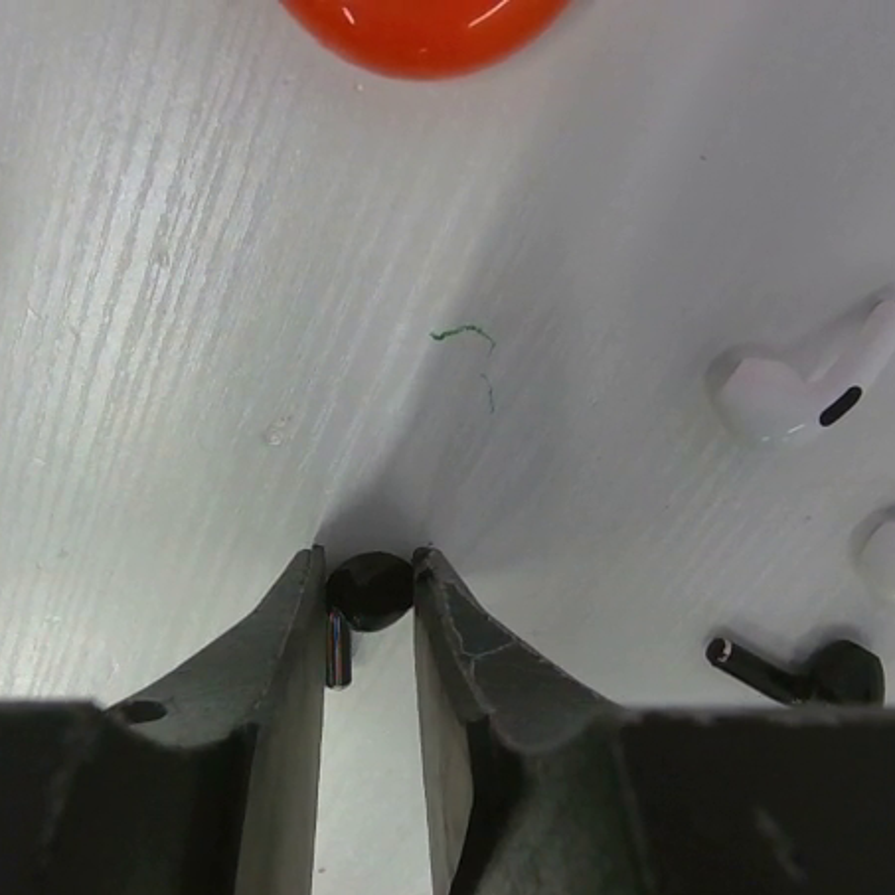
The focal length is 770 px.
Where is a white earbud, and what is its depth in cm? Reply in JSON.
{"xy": [769, 406], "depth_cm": 12.3}
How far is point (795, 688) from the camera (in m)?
0.150
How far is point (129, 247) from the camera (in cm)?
13.0
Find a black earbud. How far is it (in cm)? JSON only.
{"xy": [844, 672], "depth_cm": 14.6}
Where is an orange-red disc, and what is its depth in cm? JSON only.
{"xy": [396, 38], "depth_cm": 10.0}
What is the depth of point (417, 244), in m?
0.126
